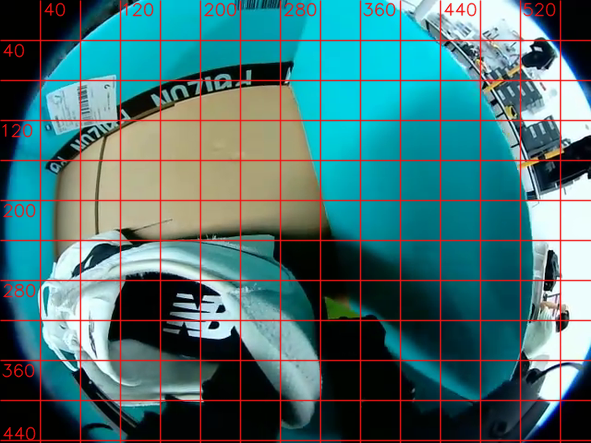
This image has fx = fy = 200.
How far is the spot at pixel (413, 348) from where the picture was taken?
About 86 mm from the camera.
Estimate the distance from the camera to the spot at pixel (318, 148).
Close to 156 mm.
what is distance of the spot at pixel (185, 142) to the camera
It's 149 mm away.
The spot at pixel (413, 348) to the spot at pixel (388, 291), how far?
approx 41 mm
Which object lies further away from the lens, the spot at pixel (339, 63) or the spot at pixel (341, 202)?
The spot at pixel (341, 202) lies farther out.
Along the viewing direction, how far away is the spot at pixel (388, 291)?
Its depth is about 107 mm.
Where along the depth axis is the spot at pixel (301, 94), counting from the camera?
The camera is 159 mm from the spot at pixel (301, 94).
